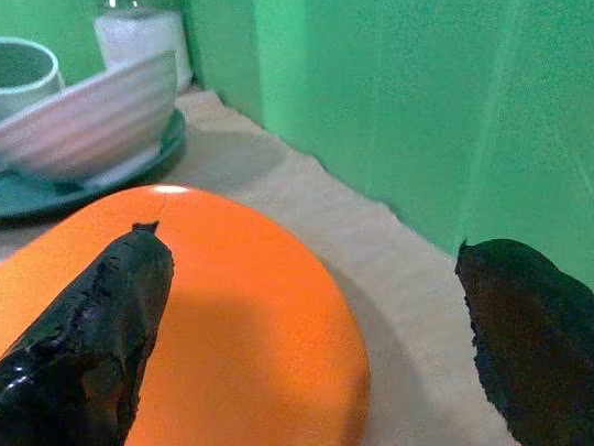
Q: Is point 54,314 more than 16 centimeters from where the picture was taken? Reply YES or NO.
A: NO
Q: Which has more distance from the camera: point 504,39 or point 223,133?
A: point 223,133
Q: Is point 553,185 nearer than 9 centimeters to the camera or not? Reply YES or NO.
A: NO
Q: Let me know the depth of point 283,309. [centimetres]
A: 20.7 centimeters
Q: How far away from the viewer does point 43,51 sit (centimetres)?
A: 37.0 centimeters
Q: How much distance lies between point 553,185 and point 504,39, point to point (centimetres)?
A: 6.4 centimeters
